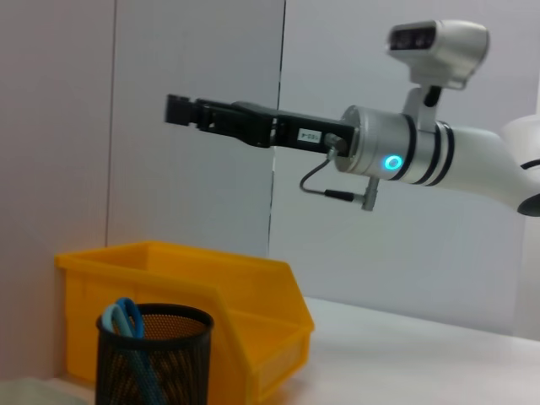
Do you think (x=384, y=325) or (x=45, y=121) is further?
(x=384, y=325)

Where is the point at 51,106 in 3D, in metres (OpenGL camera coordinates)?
(-0.192, 0.089, -0.470)

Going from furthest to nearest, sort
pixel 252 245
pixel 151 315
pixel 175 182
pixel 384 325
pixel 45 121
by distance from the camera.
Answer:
pixel 252 245
pixel 384 325
pixel 175 182
pixel 45 121
pixel 151 315

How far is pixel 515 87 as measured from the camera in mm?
755

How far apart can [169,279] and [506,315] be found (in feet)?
1.847

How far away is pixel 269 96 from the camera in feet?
2.839

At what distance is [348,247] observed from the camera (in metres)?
0.856

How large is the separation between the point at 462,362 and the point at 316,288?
29.9cm

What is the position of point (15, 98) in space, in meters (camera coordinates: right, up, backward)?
(-0.209, 0.089, -0.436)

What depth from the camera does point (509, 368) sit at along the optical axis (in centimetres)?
61.7

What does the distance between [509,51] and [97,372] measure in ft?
2.313

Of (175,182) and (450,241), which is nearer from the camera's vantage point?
(175,182)

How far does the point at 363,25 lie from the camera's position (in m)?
0.832

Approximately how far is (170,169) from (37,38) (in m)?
0.228

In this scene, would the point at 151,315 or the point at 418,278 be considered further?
the point at 418,278

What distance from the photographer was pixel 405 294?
826 millimetres

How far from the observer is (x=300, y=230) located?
0.886 metres

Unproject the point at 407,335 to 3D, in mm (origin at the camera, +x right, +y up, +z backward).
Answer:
(197, -181, -713)

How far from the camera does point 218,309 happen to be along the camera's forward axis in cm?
41.1

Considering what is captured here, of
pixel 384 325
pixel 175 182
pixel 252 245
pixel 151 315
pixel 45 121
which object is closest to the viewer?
pixel 151 315

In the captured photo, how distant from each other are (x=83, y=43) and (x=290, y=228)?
0.493 m

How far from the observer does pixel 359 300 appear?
33.61 inches

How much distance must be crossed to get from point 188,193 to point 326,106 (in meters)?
0.312
